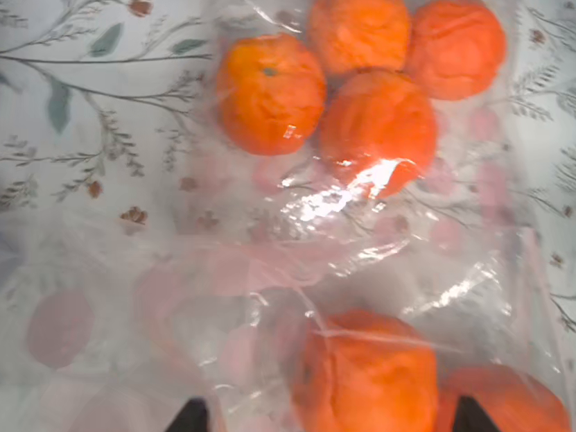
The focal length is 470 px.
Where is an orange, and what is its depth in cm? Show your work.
Pixel: (367, 380)
Endpoints: (299, 372), (435, 413)
Apparent size = sqrt((435 - 299)^2 + (413 - 372)^2) = 142 px
True size ≈ 6.8 cm
Depth = focal length * true size / apparent size = 470 * 6.8 / 142 = 22.5 cm
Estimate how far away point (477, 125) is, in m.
0.356
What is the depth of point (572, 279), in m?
0.326
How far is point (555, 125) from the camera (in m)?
0.368
